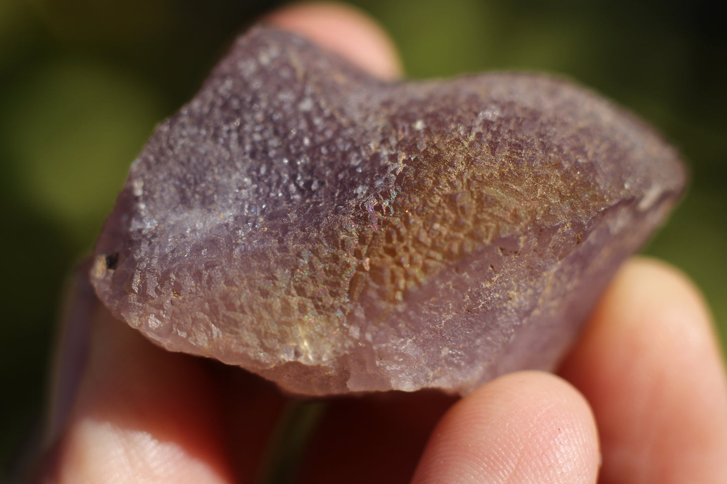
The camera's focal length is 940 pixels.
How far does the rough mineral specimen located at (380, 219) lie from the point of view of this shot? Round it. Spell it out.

eight centimetres

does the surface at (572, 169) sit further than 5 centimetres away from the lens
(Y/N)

Y

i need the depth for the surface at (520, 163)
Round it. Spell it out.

nine centimetres

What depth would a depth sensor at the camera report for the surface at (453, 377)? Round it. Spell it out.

nine centimetres

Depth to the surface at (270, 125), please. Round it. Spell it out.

nine centimetres

